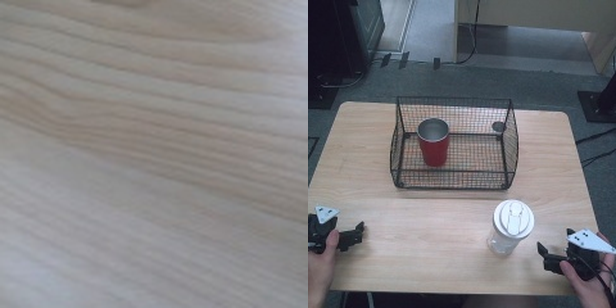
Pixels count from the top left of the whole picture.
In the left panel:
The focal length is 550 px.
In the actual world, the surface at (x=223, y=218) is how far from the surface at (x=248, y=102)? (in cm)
approx 4.9 cm
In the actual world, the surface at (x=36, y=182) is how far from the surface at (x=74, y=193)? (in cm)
approx 1.3 cm
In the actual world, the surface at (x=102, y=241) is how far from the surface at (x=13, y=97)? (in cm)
approx 6.6 cm
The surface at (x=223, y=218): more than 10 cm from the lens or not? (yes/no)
yes
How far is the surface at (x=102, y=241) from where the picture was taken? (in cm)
Looks like 15.9 cm.
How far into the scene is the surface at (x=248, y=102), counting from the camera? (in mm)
I'd estimate 195 mm.
